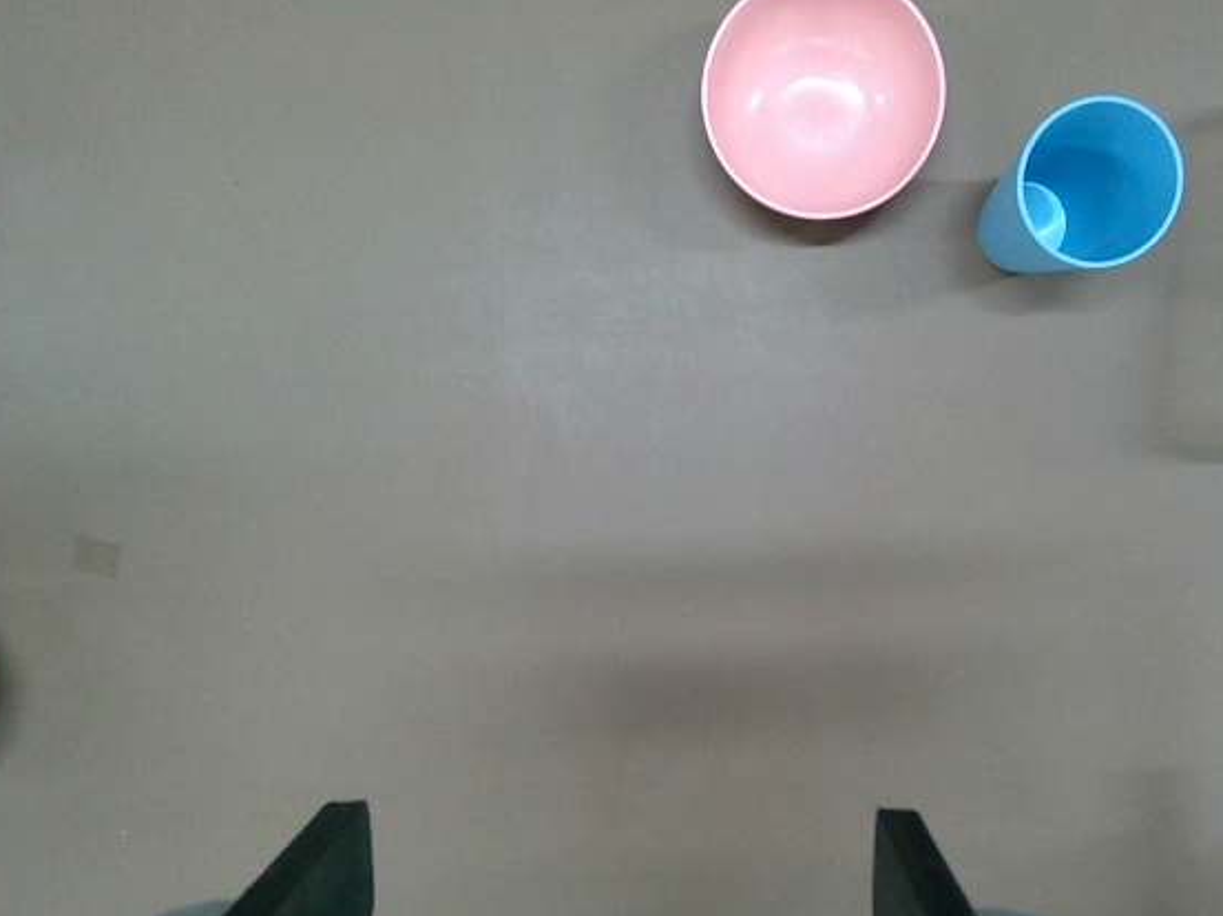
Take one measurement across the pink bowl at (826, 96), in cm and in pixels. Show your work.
Actual span ≈ 13.6 cm
Edge pixels: (702, 100), (945, 100)
Apparent span = 945 - 702 = 243 px
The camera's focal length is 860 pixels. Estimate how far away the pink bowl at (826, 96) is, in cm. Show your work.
Depth = focal length · actual span / apparent span = 860 · 13.6 / 243 = 48.1 cm
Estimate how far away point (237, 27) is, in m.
0.524
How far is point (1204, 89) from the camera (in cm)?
52.1
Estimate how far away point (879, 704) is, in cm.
56.9
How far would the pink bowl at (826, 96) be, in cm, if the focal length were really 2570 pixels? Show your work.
Depth = focal length · actual span / apparent span = 2570 · 13.6 / 243 = 143.8 cm
